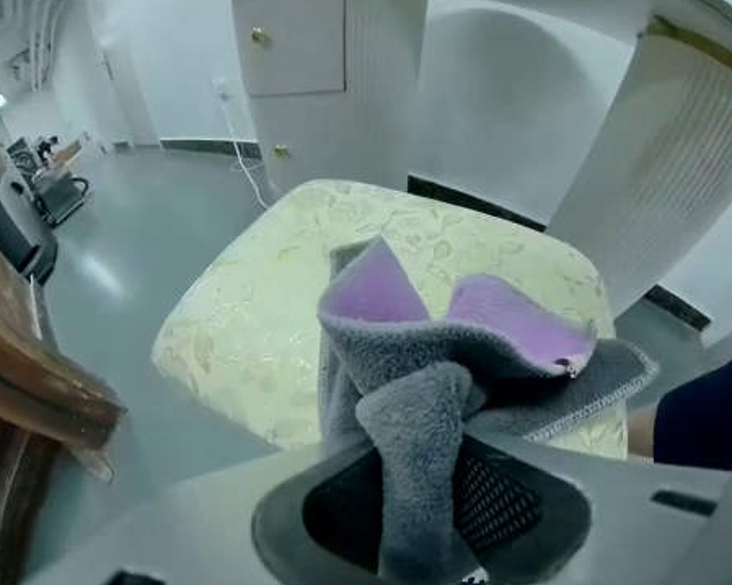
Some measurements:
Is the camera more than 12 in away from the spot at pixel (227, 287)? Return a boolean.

false

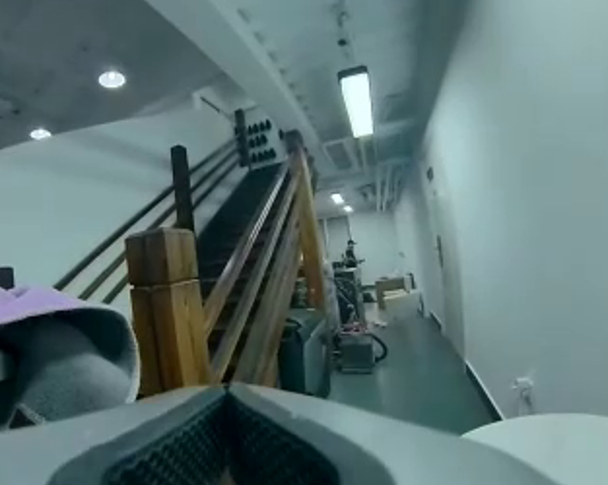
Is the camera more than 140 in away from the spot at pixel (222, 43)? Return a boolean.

false

